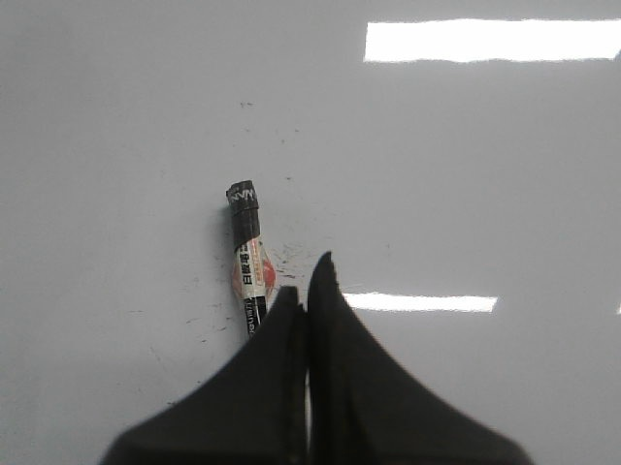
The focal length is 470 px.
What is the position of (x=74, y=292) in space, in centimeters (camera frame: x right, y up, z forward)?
(-16.6, -5.7, 33.7)

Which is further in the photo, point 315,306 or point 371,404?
point 315,306

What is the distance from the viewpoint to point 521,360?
1.077 ft

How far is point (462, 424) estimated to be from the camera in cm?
6.5

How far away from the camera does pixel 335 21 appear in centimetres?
38.6

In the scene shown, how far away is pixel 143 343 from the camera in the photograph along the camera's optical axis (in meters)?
0.33

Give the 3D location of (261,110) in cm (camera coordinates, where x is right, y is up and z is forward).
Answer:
(-3.9, 7.8, 37.0)

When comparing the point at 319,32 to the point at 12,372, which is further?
the point at 319,32

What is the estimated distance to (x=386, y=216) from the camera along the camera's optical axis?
35.2 centimetres

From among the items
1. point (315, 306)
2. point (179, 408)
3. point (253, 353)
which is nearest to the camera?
point (179, 408)

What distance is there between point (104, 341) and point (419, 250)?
23.0 centimetres

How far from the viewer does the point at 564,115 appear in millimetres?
369

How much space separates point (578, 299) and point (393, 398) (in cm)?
32.2

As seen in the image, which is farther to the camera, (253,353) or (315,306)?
(315,306)

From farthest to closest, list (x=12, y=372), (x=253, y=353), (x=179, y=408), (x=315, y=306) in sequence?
(x=12, y=372) → (x=315, y=306) → (x=253, y=353) → (x=179, y=408)

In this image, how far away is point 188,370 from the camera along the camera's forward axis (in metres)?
0.33

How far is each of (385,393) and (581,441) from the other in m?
0.32

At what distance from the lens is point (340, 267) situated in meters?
0.34

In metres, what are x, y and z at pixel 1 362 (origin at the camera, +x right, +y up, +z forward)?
(-0.210, -0.103, 0.325)

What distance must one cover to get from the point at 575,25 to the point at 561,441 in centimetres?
31.3

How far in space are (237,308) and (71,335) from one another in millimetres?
114

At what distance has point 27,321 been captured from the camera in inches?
13.06

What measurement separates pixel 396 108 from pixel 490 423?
0.23 meters
